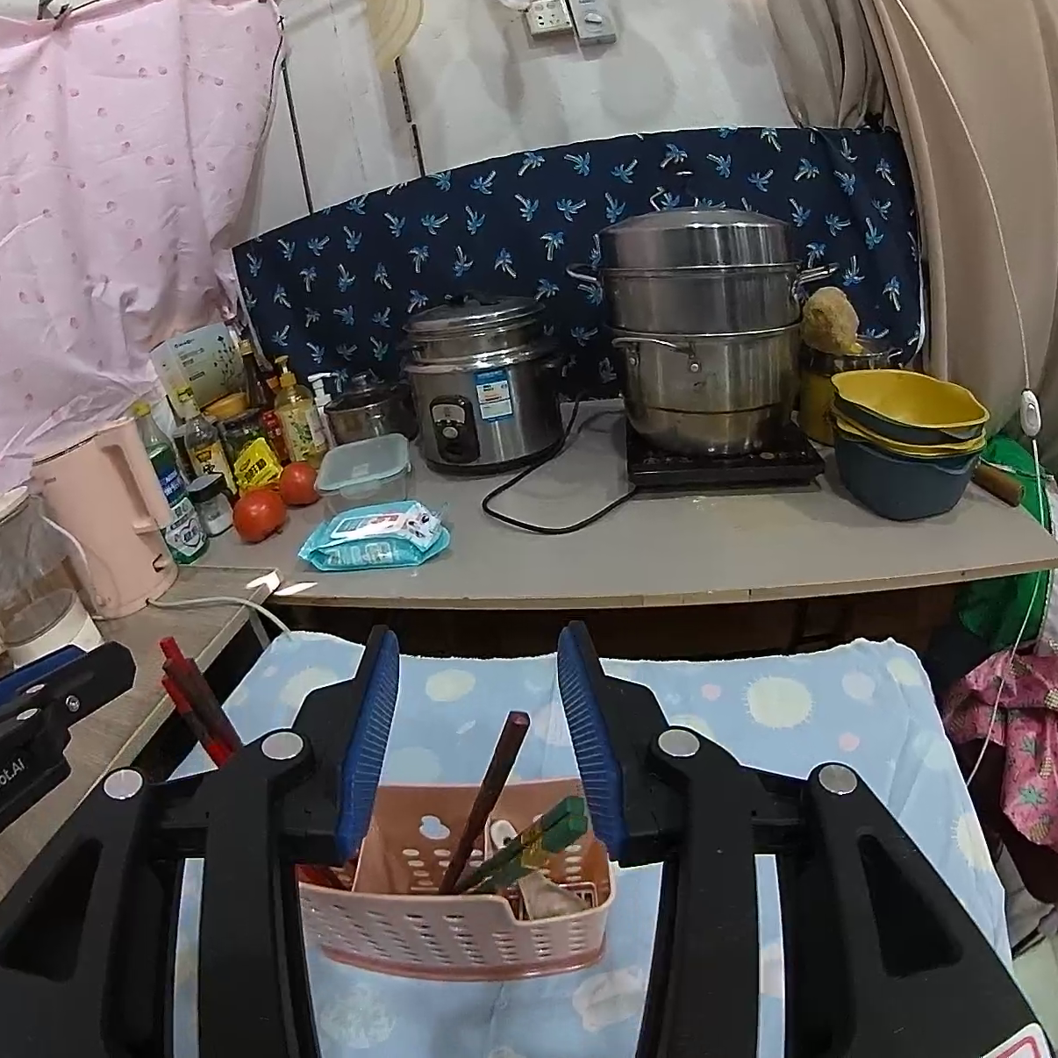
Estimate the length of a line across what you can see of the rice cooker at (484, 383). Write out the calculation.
Physical size: about 23.0 cm
Edge pixels: (410, 387), (555, 381)
Apparent size = sqrt((555 - 410)^2 + (387 - 381)^2) = 145 px
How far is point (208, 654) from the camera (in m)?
0.535
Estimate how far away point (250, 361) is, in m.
1.025
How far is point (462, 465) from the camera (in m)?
0.857
